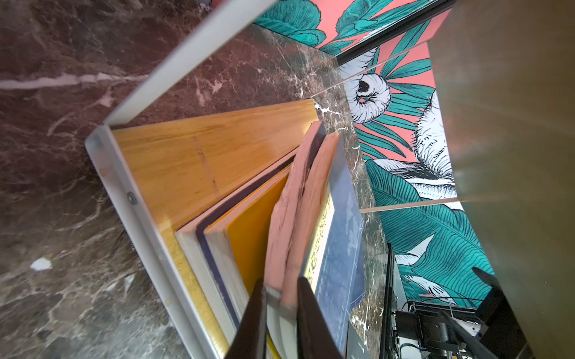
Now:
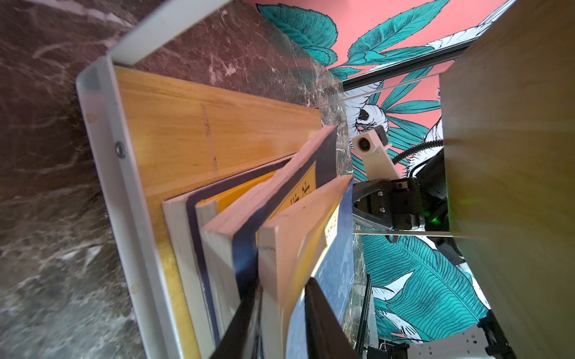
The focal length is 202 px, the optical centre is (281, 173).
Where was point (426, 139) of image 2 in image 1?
[432, 99]
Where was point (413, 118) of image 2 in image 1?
[415, 80]
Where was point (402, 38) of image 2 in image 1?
[389, 0]
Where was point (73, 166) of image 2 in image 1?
[98, 216]
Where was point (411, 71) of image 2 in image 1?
[408, 30]
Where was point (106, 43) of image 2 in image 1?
[102, 101]
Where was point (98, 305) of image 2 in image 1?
[142, 320]
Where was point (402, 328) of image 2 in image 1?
[430, 288]
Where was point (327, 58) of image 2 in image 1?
[315, 38]
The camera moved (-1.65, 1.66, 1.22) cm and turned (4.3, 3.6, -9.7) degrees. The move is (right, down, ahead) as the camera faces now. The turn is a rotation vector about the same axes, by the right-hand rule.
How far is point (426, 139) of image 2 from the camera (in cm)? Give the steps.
Same point in image 1: (432, 99)
Lens distortion: small
Without the rotation = (432, 99) rotated by (-4.3, -3.6, 9.7) degrees = (419, 142)
Disparity in x = 419 − 426 = -7 px, too small to triangulate
Depth by eye ≈ 67.8 cm
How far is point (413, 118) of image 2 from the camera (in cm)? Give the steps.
Same point in image 1: (415, 80)
Lens distortion: small, but non-square pixels can throw off triangulation
Depth by eye ≈ 68.5 cm
